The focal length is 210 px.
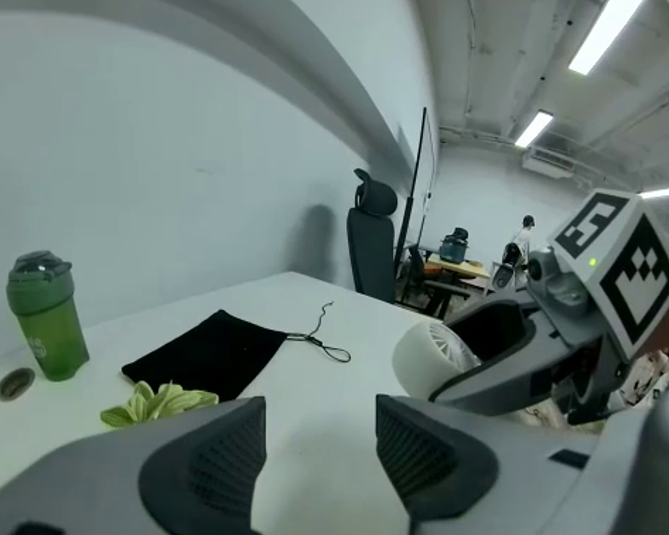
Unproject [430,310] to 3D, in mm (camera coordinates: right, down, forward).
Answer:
(516, 222, 1080)

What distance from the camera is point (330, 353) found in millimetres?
319

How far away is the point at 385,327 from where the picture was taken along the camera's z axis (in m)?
0.435

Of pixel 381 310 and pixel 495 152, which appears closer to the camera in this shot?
pixel 381 310

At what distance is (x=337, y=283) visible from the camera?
132.7cm

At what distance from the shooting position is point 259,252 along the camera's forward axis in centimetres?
67.5

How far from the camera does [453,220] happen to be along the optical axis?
13.426ft

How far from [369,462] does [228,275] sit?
1.869ft

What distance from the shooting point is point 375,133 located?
1144mm

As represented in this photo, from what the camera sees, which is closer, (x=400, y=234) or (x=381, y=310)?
(x=381, y=310)

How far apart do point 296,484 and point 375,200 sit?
0.874 metres

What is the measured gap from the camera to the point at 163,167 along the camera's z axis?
0.352m

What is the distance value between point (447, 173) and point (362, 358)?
16.051ft

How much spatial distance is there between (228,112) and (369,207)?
57.5 centimetres

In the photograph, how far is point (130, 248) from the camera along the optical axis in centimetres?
32.6

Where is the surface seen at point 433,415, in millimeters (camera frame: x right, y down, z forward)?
(36, 50, 61)

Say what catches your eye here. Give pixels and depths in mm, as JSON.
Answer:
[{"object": "fan", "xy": [427, 357], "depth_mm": 132}]

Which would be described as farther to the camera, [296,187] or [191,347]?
[296,187]
